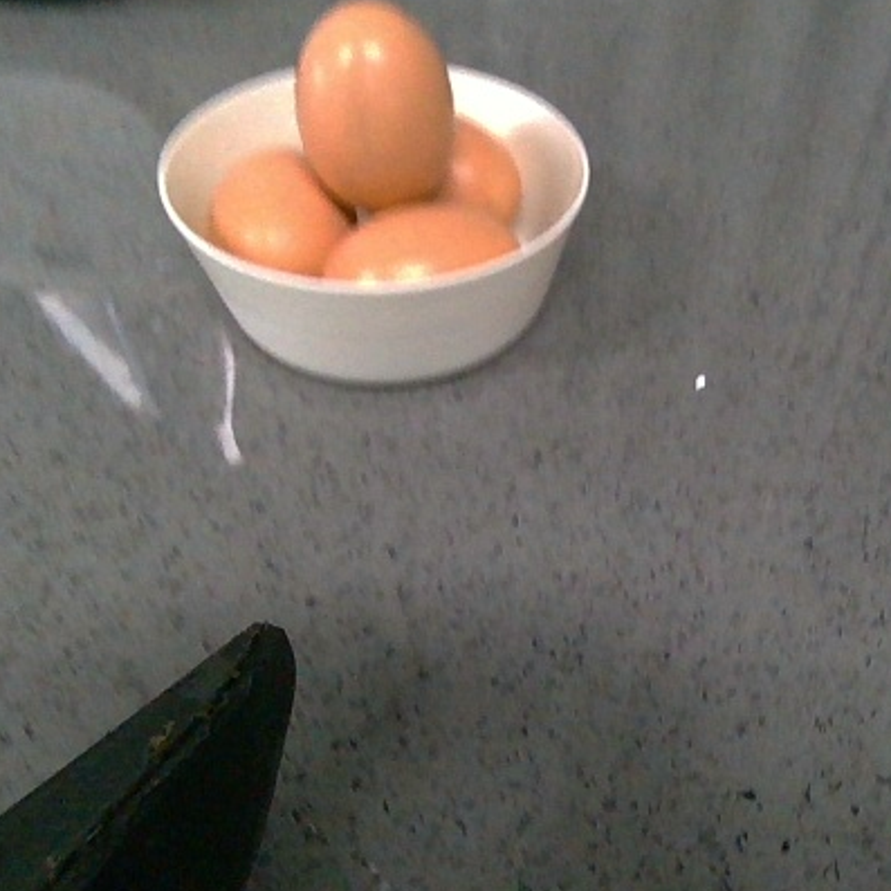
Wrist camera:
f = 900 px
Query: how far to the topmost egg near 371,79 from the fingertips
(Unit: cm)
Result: 18.0
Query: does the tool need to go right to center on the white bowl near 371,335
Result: Nope
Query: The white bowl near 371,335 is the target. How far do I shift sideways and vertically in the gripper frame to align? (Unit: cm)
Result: 5.8 to the left; 2.1 down
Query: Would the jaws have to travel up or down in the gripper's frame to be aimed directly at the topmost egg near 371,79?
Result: up
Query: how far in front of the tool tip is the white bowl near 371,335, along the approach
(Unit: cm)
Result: 13.8
